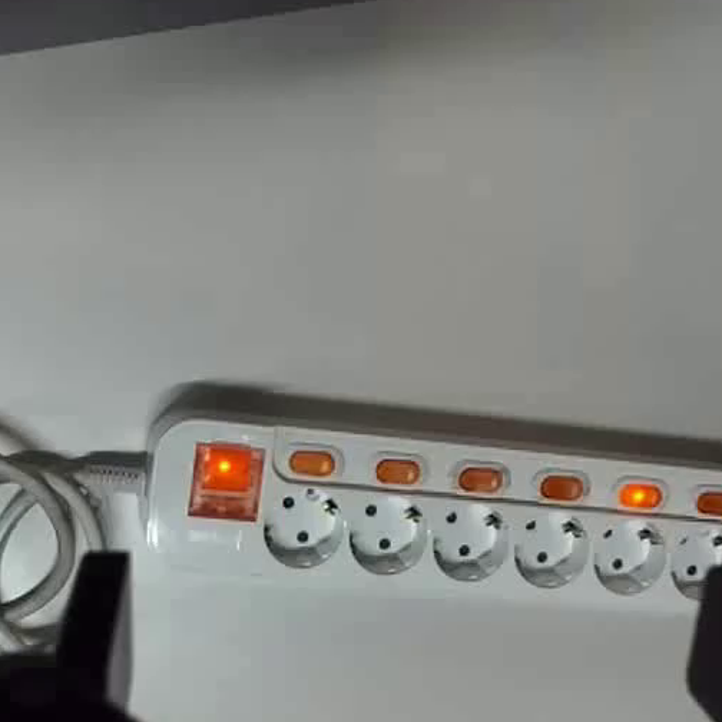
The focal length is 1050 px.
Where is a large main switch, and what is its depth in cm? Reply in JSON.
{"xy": [227, 479], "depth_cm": 49.0}
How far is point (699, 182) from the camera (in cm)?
52.9
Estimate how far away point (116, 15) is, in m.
0.47
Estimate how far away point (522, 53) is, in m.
0.50
